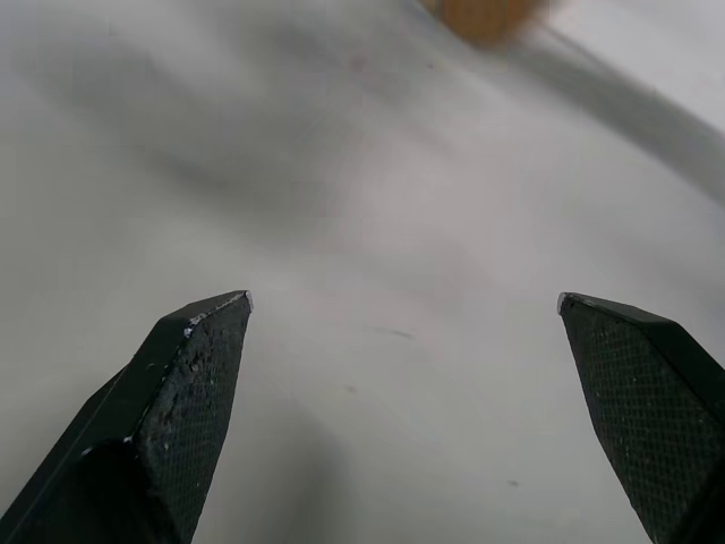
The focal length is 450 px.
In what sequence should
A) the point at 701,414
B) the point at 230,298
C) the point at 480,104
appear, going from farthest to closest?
the point at 480,104 > the point at 230,298 > the point at 701,414

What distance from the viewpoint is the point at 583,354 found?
0.305ft

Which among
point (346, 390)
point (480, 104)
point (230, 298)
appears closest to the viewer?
point (230, 298)

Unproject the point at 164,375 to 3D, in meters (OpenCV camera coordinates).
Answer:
(-0.028, 0.014, 0.063)

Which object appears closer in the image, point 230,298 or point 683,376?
point 683,376

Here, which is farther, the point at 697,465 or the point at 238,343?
the point at 238,343

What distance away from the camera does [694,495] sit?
61 millimetres

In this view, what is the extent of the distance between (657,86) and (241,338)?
37.0cm

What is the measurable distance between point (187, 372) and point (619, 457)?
76 millimetres

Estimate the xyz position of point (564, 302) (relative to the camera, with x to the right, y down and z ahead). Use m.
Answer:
(0.046, 0.006, 0.101)

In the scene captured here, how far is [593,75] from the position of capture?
311mm

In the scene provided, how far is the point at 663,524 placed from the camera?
0.067m

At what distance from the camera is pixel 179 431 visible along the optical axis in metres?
0.066

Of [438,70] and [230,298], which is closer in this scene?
[230,298]

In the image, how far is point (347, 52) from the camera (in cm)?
24.8

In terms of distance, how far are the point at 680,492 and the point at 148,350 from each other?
8.1 cm

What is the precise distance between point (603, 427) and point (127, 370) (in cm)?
8.4

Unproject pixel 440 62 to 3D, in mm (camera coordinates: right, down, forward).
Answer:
(47, -127, 267)

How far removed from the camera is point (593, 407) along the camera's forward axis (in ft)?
0.292

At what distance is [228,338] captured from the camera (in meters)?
0.088

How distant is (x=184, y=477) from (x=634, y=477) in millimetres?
73

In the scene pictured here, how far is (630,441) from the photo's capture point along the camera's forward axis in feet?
0.249

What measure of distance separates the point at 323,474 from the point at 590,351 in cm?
7.4
